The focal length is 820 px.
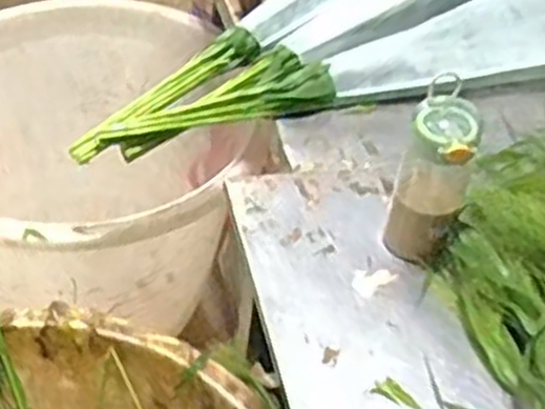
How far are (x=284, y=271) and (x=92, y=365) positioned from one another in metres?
0.357

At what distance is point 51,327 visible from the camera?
3.578 feet

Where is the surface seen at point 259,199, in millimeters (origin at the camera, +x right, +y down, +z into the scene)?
(-18, -7, 1013)

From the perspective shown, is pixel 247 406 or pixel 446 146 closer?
pixel 446 146

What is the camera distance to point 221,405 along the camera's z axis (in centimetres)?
105.8

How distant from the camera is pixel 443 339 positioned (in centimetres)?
89.1

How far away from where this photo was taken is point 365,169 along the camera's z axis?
3.568 ft

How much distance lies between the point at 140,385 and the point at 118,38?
2.730 feet

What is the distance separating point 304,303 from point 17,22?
1.005m

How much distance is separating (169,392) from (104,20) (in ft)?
2.813

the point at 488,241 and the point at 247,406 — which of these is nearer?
the point at 488,241

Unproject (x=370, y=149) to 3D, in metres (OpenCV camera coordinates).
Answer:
(0.123, -0.073, 1.118)

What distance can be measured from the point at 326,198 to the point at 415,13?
0.349 metres

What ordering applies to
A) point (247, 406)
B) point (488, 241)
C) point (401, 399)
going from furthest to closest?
point (247, 406) → point (488, 241) → point (401, 399)

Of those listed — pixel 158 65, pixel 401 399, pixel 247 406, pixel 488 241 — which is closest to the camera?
pixel 401 399

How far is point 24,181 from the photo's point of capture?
183.1 cm

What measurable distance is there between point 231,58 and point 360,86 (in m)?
0.184

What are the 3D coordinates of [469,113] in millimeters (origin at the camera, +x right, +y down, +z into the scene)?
(195, -95, 885)

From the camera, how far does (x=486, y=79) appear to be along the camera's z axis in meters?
1.192

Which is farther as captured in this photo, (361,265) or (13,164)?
(13,164)

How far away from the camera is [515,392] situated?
850 millimetres

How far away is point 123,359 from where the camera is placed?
3.613ft

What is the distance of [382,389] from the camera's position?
0.846m
